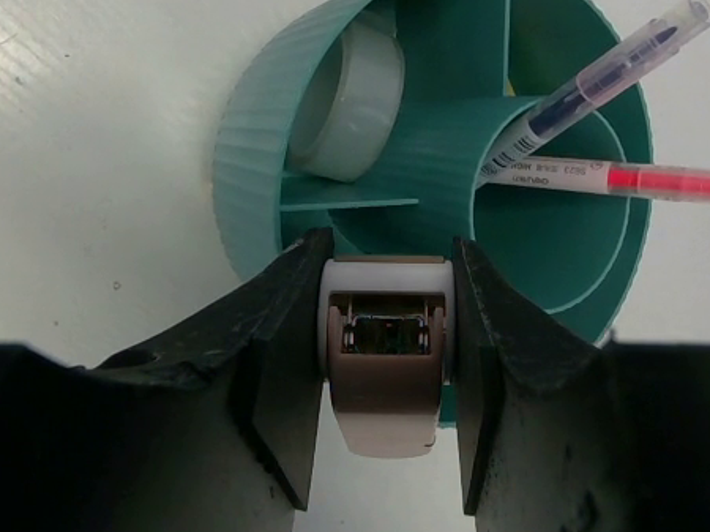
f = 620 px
Euclidean distance to the round teal organiser at column 483, row 19 from fingertips	8.9 cm
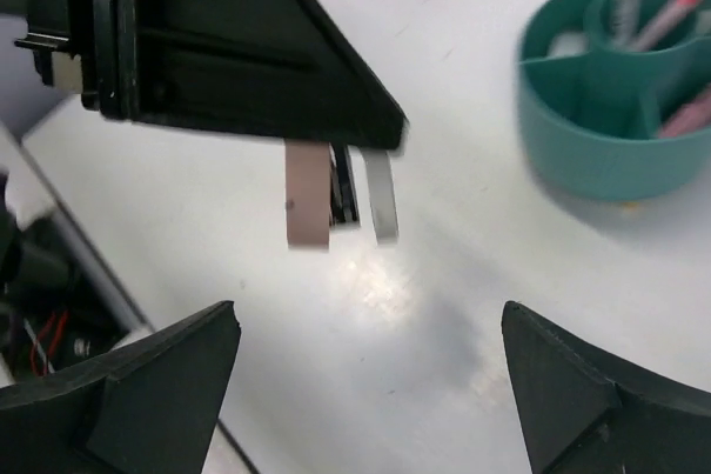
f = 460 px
Euclidean distance to the pink pen at column 677, row 8 from fingertips	27.4 cm
